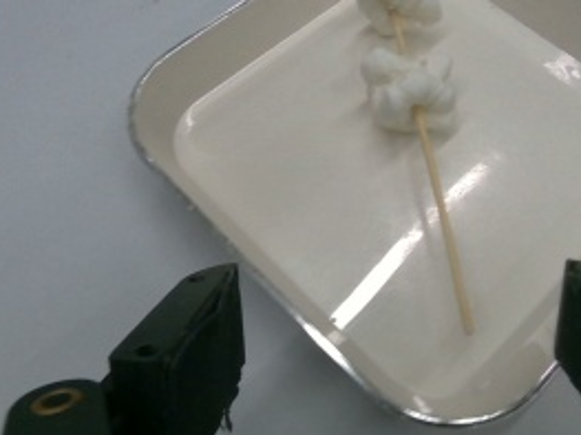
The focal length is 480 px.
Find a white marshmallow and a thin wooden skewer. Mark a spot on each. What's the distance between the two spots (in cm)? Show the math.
White marshmallow: pixel (407, 82), depth ≈ 15.9 cm
Thin wooden skewer: pixel (467, 314), depth ≈ 14.1 cm
Offset in the image plane ≈ 7.7 cm
Depth offset = 15.9 − 14.1 = 1.8 cm
Straight-line distance = √(offset in the image plane² + depth offset²) = √(7.7² + 1.8²) = 7.9 cm
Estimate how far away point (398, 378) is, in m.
0.133
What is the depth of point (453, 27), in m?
0.182
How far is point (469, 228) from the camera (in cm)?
15.1
